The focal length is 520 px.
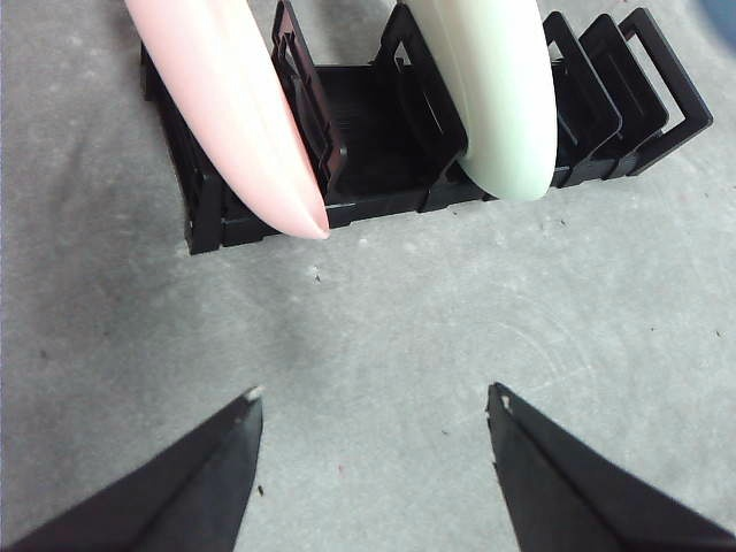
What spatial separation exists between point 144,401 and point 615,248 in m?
0.370

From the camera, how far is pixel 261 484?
0.886 feet

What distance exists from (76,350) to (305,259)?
0.436 feet

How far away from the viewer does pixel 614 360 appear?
389 mm

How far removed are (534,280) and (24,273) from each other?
32.1 cm

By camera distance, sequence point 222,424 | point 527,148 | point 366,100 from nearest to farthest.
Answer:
point 222,424 → point 527,148 → point 366,100

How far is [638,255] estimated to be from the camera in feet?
1.455

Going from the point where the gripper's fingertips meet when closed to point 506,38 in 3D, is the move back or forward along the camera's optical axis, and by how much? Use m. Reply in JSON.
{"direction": "forward", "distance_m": 0.101}

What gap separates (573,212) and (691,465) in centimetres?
20.9

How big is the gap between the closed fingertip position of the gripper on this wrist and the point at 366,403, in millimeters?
190

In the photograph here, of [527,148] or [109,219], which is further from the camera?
[109,219]

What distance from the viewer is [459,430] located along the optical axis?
32.2 cm

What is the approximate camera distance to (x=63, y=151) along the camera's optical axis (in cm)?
29.6

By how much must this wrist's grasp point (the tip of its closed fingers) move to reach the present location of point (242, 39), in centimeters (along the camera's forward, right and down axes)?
(5.9, -4.8, -11.2)

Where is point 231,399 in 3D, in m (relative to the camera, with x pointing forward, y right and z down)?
(0.280, -0.078, 0.066)

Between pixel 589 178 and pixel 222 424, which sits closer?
pixel 222 424

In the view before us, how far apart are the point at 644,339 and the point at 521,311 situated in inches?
4.41

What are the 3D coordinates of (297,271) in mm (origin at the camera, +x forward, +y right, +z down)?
(323, -49, -3)

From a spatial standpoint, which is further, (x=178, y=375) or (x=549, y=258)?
(x=549, y=258)

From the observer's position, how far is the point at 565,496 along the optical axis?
8.1 centimetres

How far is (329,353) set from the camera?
310 mm

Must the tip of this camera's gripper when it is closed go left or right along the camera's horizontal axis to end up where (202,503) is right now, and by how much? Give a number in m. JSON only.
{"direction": "left", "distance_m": 0.031}

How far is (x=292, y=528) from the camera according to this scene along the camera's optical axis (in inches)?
10.55

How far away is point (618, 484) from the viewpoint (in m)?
0.079

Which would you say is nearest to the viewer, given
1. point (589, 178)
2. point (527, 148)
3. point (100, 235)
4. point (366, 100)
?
point (527, 148)

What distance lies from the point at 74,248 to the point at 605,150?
39.0cm

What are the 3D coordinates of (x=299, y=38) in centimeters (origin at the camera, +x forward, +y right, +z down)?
(29.1, -4.3, -13.2)
